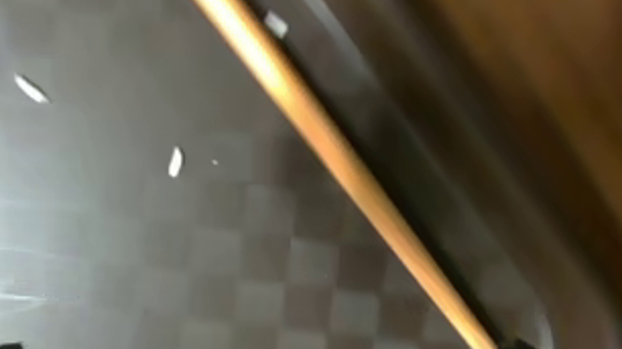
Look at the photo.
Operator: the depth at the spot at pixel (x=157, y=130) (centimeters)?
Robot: Approx. 15.9 cm
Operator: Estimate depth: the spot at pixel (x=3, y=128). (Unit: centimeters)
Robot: Approx. 15.7 cm
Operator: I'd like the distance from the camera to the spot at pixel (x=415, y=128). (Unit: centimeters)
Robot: Approx. 16.3 cm
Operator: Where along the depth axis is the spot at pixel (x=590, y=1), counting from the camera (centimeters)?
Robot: Approx. 16.3 cm
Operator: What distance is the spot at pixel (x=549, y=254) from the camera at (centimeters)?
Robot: Approx. 17.2 cm
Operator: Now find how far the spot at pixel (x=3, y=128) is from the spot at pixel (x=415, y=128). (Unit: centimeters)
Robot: Approx. 10.1 cm
